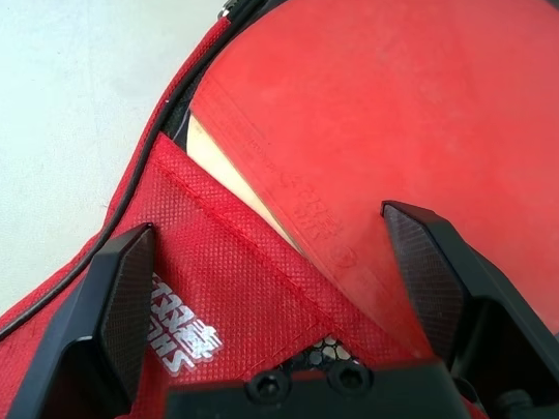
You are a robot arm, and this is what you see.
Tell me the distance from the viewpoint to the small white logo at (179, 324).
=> Approx. 10.8 centimeters.
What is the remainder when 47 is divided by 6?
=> The remainder is 5.
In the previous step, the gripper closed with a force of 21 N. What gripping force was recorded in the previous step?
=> The recorded gripping force was 21 N.
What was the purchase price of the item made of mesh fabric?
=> Cannot be determined from the photo.
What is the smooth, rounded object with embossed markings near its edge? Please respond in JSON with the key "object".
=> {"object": "table tennis paddle"}
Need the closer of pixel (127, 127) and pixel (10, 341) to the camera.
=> Pixel (10, 341).
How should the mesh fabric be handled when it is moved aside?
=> Grip it gently and pull slowly so that the mesh does not snag or tear.
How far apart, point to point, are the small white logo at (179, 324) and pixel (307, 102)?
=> Approx. 7.8 centimeters.
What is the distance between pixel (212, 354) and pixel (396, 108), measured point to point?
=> Approx. 9.3 centimeters.
